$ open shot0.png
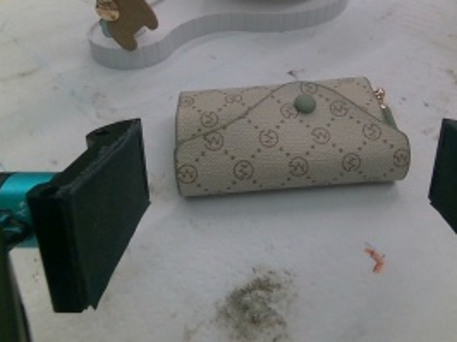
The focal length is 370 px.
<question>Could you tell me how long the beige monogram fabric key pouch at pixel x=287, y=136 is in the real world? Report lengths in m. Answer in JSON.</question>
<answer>{"value_m": 0.101}</answer>
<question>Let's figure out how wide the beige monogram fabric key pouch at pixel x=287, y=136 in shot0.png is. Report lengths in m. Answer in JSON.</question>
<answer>{"value_m": 0.050}</answer>
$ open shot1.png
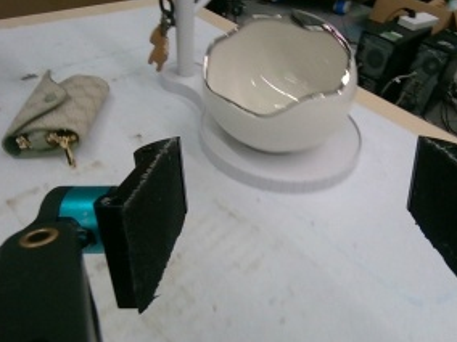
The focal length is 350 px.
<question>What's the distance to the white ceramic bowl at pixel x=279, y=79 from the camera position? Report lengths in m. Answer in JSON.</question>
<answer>{"value_m": 0.353}</answer>
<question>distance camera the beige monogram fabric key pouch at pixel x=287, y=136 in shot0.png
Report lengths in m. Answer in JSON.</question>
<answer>{"value_m": 0.166}</answer>
